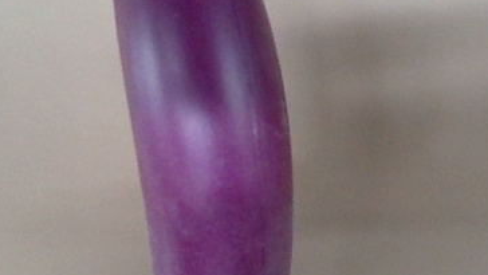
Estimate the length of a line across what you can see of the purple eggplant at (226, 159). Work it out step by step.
Physical size: about 3.5 cm
Edge pixels: (139, 170), (290, 152)
Size in pixels = sqrt((290 - 139)^2 + (170 - 152)^2) = 152 px
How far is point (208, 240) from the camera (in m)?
0.119
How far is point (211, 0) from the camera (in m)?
0.105
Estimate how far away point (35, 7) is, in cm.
33.5
